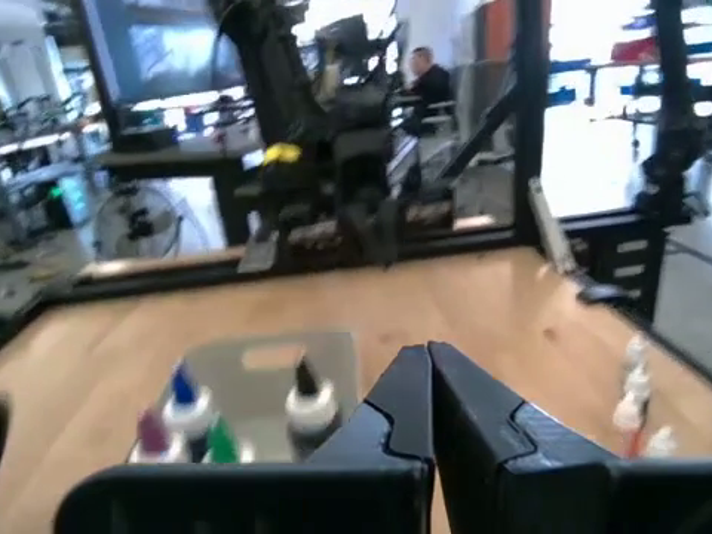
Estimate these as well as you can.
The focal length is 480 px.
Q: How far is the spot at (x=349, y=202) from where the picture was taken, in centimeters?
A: 49.3 cm
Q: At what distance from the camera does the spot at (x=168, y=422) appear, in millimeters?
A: 277 mm
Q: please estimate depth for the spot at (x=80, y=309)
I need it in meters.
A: 0.707 m
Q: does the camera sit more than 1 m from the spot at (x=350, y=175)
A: no
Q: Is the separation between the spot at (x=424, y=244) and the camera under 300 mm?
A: no
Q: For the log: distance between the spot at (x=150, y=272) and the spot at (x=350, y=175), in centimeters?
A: 44.1 cm
